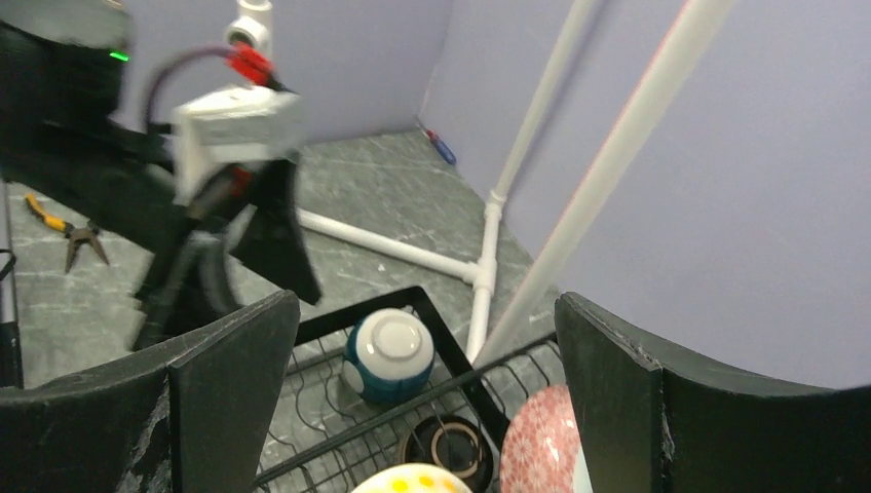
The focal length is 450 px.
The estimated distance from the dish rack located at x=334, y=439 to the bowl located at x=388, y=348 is 8.9 in.
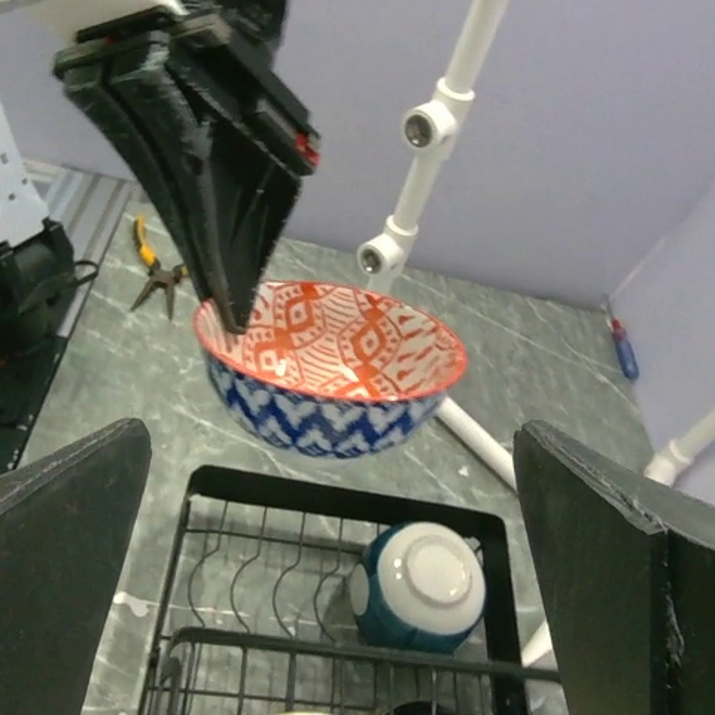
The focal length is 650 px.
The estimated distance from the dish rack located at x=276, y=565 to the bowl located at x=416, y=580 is 5.3 in.
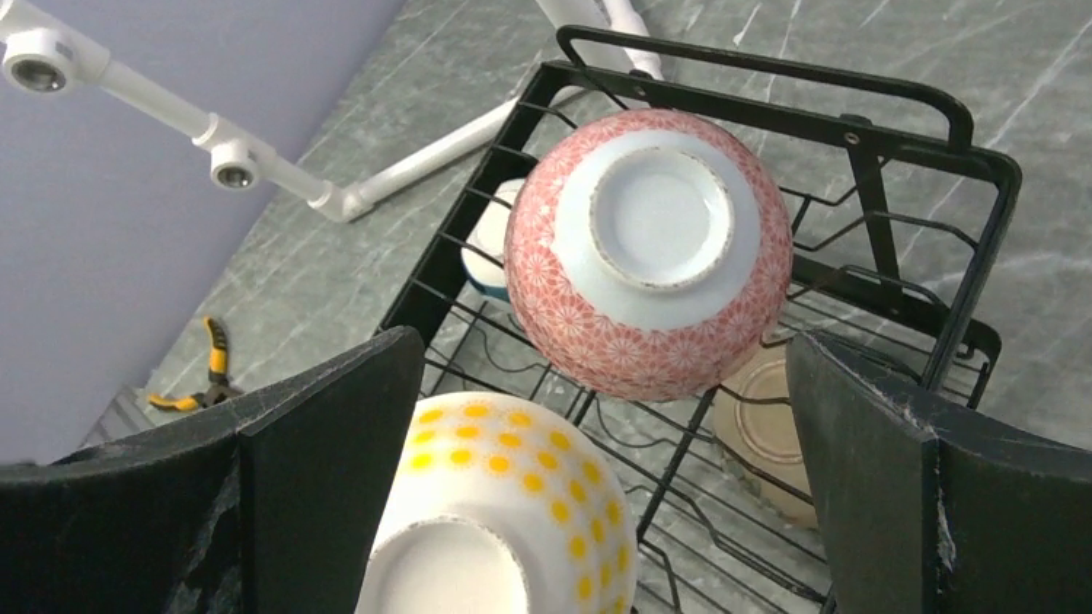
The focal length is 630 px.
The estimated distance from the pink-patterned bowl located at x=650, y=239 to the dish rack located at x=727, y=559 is 11.6 in.
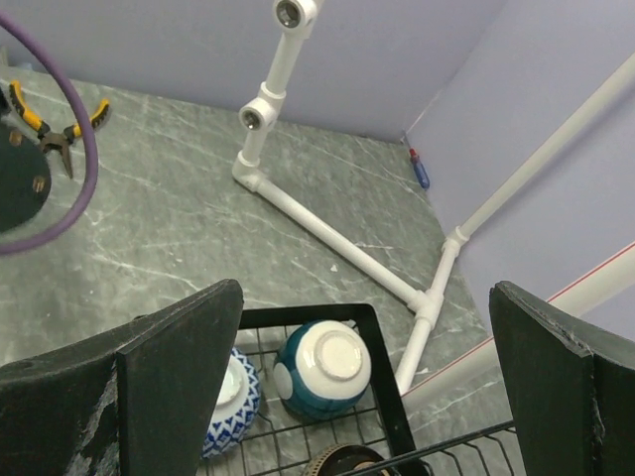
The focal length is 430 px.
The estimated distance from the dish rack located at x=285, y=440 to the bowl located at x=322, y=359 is 4.3 in.
